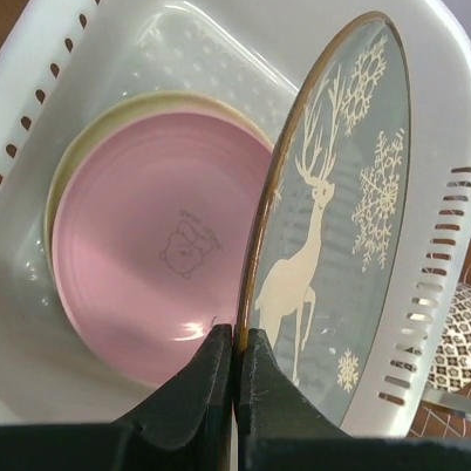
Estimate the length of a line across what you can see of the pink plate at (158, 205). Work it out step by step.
True size ≈ 18.6 cm
Edges: (122, 371), (180, 110)
Apparent size = √((180 − 122)² + (371 − 110)²) = 267 px
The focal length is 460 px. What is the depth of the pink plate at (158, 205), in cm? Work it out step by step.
Distance from the camera = focal length × true size / apparent size = 460 × 18.6 / 267 = 32.0 cm
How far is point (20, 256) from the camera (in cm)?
29.2
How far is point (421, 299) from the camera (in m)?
0.324
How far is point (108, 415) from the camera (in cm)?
32.4
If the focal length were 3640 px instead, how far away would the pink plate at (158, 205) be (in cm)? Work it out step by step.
Distance from the camera = focal length × true size / apparent size = 3640 × 18.6 / 267 = 253.6 cm
